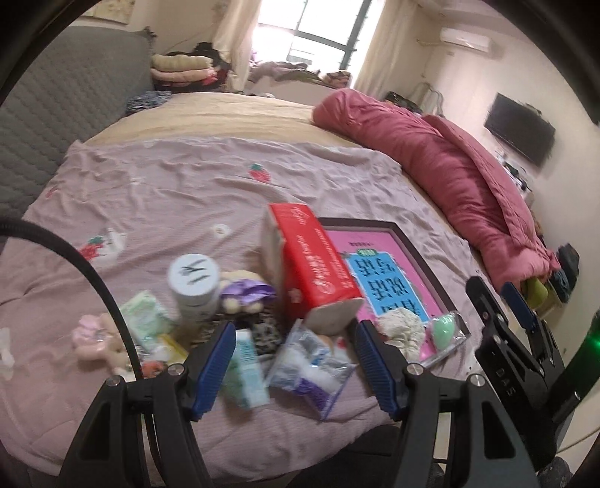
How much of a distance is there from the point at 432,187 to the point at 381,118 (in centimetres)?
46.2

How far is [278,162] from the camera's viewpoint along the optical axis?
0.603 m

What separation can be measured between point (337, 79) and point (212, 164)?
2.864m

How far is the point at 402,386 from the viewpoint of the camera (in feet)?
0.225

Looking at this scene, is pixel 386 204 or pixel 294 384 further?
pixel 386 204

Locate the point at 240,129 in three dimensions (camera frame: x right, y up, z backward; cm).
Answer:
(-21.8, 51.0, -76.3)

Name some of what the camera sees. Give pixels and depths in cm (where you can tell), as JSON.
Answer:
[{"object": "black cable", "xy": [86, 270]}, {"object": "white jar", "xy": [193, 285], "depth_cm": 18.9}, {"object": "teal tube", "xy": [244, 372], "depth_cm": 18.6}, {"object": "red tissue box", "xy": [315, 259], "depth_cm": 26.8}, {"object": "purple plush", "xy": [244, 297], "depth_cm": 23.6}, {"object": "pink plush", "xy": [94, 338]}]

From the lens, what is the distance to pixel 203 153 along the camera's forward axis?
21.01 inches

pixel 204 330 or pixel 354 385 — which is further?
pixel 354 385

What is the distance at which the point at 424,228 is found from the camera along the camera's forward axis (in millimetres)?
563

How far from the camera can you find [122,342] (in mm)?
183

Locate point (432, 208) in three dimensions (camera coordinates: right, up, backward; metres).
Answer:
(0.512, 0.204, -0.744)

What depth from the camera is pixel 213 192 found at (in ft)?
1.457

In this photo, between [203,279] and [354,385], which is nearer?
[203,279]

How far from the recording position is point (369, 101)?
96.0cm

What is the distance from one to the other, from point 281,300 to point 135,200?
1.212 ft

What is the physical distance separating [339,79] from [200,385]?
10.939 feet

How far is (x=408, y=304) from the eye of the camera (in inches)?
14.49
